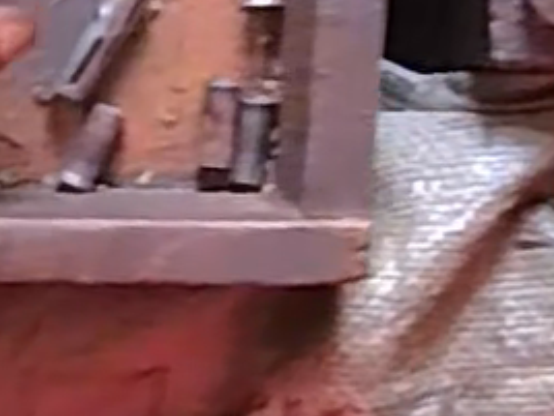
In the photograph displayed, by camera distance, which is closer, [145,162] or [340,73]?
[340,73]

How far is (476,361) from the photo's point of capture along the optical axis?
1.281 ft

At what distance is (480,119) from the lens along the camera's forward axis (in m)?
0.378

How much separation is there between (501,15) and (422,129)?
4.3 centimetres

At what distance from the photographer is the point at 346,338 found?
373mm

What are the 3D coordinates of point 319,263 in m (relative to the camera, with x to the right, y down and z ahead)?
(0.011, 0.014, 0.340)

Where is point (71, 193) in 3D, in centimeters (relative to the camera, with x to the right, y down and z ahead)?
(-5.9, -0.4, 38.2)

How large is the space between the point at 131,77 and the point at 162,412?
0.099 m

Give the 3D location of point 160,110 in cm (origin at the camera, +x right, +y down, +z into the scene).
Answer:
(-3.4, -2.8, 38.7)

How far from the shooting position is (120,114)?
385mm

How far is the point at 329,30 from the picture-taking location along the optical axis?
333 millimetres

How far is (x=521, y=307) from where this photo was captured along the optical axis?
15.25 inches

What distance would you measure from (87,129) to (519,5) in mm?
123

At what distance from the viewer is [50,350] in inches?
15.34

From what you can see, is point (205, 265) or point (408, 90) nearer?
point (205, 265)

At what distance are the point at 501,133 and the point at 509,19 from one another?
35 millimetres

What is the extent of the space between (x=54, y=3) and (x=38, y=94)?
26 mm

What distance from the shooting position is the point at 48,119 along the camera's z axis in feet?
1.259

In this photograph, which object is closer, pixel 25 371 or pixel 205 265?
pixel 205 265

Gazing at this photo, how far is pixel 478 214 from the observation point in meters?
0.372

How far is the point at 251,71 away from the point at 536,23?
8.2 centimetres
